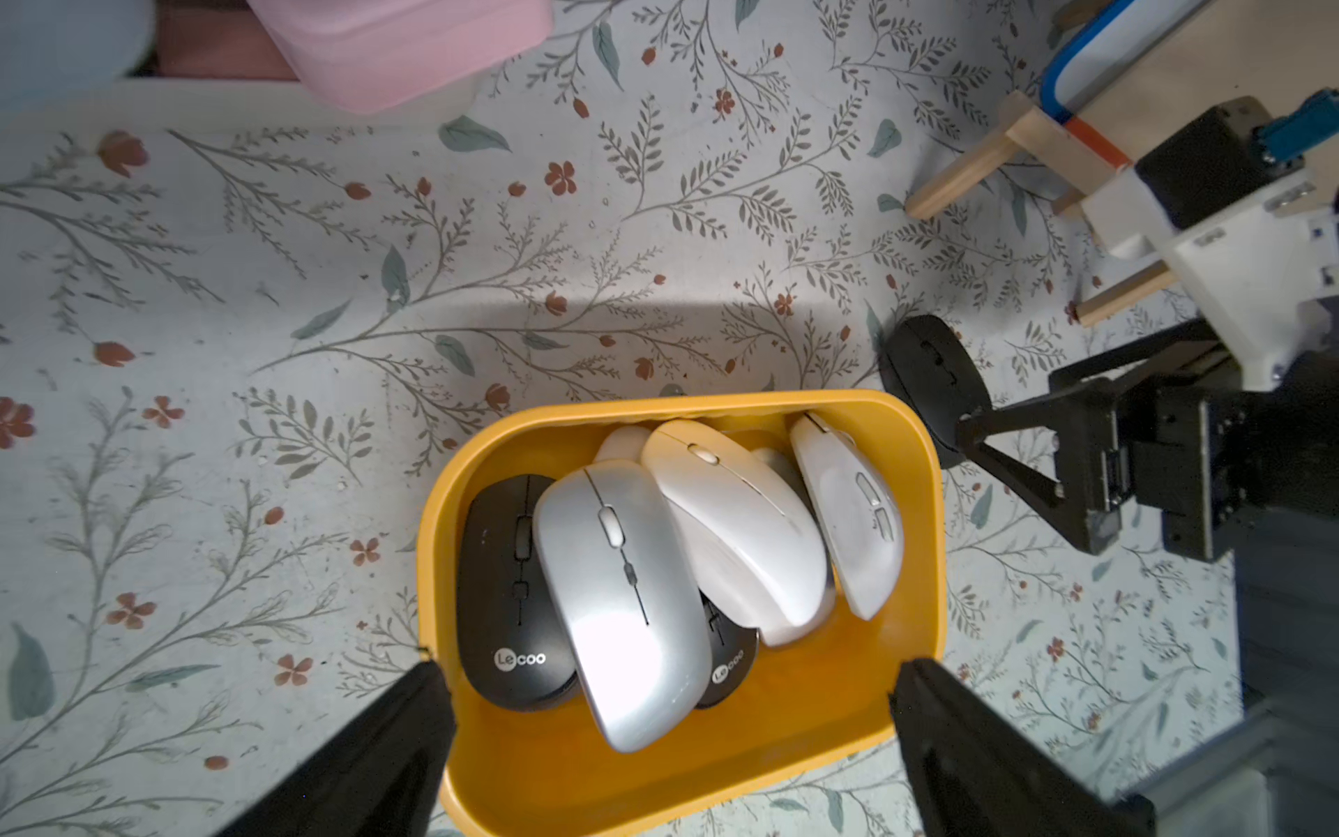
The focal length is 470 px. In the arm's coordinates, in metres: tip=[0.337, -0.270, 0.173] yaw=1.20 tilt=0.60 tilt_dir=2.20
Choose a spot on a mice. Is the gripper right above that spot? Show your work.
Mice: pixel (623, 602)
Going straight down, the gripper lands at: (589, 568)
Offset right in the picture ≈ 0.012 m
Offset up in the picture ≈ -0.012 m
Picture right, in the arm's axes = (cos(yaw), sin(yaw)) = (cos(1.20), sin(1.20)) = (0.362, 0.932)
Picture up, in the arm's axes = (-sin(yaw), cos(yaw)) = (-0.932, 0.362)
Move = offset right · picture right + offset up · picture up = 0.012 · (0.362, 0.932) + (-0.012) · (-0.932, 0.362) = (0.016, 0.007) m
Target = tip + move = (0.337, -0.270) + (0.016, 0.007) = (0.353, -0.263) m
Distance to move = √(0.016² + 0.007²) = 0.017 m
Lined up (within 0.02 m)? 0.017 < 0.02, so yes
